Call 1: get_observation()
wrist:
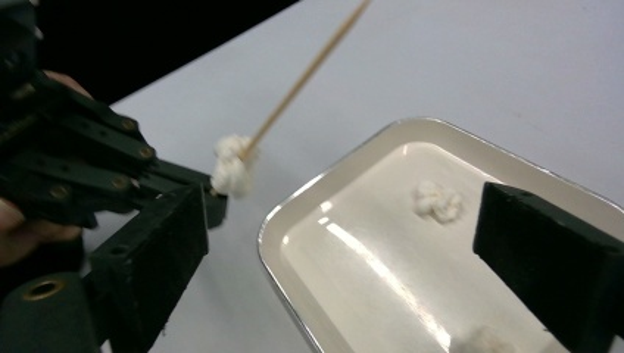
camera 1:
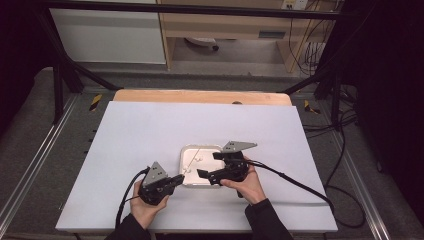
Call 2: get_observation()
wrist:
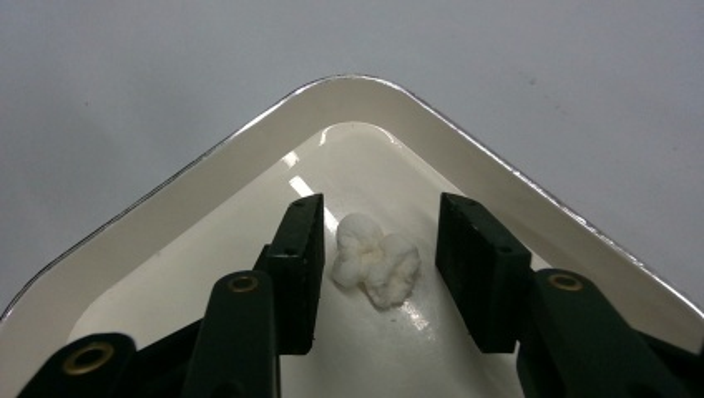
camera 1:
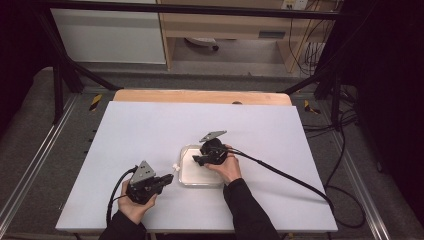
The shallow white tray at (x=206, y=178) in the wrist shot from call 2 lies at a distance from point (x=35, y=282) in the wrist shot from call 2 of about 5.7 cm.
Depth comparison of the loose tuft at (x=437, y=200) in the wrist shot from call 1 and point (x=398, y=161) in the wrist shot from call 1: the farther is point (x=398, y=161) in the wrist shot from call 1.
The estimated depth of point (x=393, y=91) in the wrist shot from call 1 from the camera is 28.1 cm.
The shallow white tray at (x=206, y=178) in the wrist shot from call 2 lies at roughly 12.3 cm from the camera.
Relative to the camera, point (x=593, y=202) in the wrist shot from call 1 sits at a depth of 15.3 cm.
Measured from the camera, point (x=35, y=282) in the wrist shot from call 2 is 10.5 cm away.
